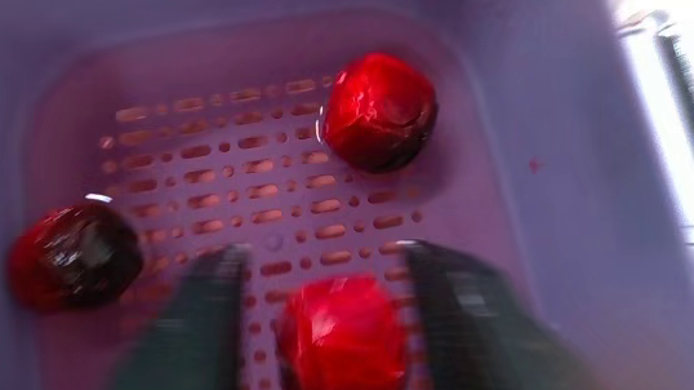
[request] Do you think the pinched cherry at (76, 260) is too wide for the gripper fingers if they open to 6 centimeters? (Y/N)
[reply] N
[request] The red cherry at (382, 109) stays where it is. Does the pinched cherry at (76, 260) need to be moved left or right to reach it?
[reply] Right
[request] Down or up in the picture: which way must the red cherry at (382, 109) go to end up at the pinched cherry at (76, 260)?
[reply] Down
[request] Is the red cherry at (382, 109) small enough across to fit between gripper fingers set to 5.4 centimeters? (Y/N)
[reply] Y
